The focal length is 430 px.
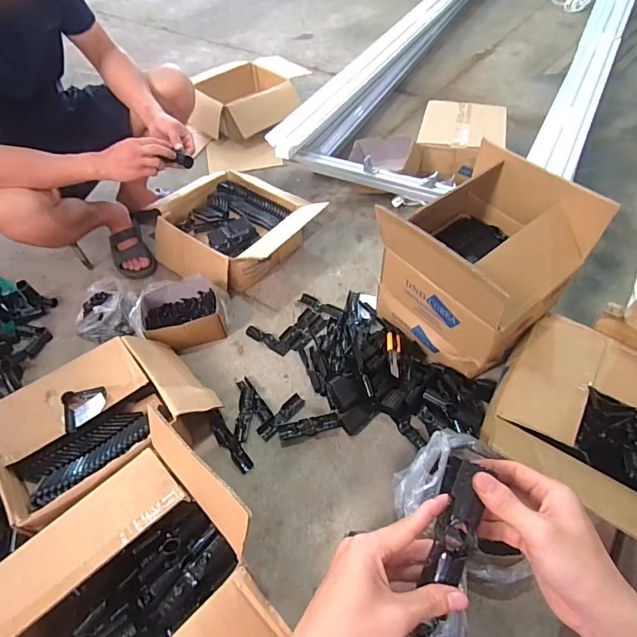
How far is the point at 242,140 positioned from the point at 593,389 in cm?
146.1

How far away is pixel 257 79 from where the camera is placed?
191.4cm

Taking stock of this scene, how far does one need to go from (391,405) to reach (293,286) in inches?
18.90

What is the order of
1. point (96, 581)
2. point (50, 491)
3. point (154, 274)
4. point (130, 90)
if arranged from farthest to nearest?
point (154, 274) → point (130, 90) → point (50, 491) → point (96, 581)

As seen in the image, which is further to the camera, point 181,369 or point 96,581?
point 181,369

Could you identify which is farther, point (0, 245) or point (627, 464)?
point (0, 245)

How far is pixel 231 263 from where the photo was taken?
116.6cm

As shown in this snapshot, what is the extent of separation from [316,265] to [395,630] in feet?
3.48

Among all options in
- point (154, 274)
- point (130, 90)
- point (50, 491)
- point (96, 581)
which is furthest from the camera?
point (154, 274)

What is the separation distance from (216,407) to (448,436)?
0.49 m

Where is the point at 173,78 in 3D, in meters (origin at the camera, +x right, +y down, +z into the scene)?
(-0.397, -0.652, 1.197)

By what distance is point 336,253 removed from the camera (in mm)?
1321

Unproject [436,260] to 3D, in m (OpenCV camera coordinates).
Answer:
(0.215, -0.104, 0.793)

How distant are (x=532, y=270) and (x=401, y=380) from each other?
1.142 feet

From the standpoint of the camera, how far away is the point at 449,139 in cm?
143.8

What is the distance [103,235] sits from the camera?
1.41 m

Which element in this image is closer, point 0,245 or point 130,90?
point 130,90

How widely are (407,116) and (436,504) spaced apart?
1.77m

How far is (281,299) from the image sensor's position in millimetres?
1204

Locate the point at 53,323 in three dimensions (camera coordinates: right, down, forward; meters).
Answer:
(-0.738, 0.018, 1.184)

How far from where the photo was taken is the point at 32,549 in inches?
26.70

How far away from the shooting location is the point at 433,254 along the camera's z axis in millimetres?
785

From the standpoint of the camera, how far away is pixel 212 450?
3.018 ft
